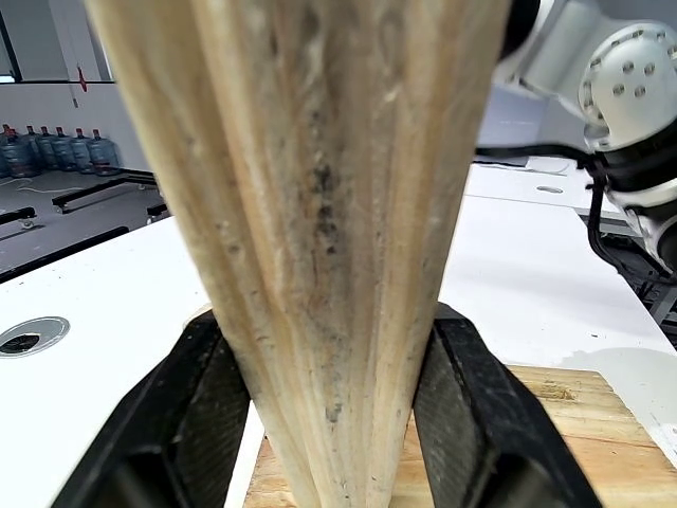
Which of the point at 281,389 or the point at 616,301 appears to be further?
the point at 616,301

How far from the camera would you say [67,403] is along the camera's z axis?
21.6cm

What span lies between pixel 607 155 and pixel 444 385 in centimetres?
24.6

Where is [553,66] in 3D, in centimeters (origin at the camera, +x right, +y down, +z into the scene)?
(12.6, -12.4, 18.8)

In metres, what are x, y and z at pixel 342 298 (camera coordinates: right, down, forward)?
(0.001, 0.004, 0.057)

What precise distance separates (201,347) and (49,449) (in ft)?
0.698

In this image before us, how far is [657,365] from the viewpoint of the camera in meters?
0.279

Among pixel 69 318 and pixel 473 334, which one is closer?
pixel 473 334

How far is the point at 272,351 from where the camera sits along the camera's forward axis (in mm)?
64

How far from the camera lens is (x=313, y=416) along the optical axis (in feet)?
0.246

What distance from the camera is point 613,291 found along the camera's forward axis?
0.377 m

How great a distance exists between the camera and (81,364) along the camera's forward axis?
0.244m

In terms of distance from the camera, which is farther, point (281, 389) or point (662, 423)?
point (662, 423)

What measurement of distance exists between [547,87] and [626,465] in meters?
0.231

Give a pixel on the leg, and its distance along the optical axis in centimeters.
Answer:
[327,242], 5.2 centimeters

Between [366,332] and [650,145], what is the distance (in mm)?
251

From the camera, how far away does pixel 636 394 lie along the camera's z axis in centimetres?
25.1

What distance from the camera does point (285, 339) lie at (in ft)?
0.203
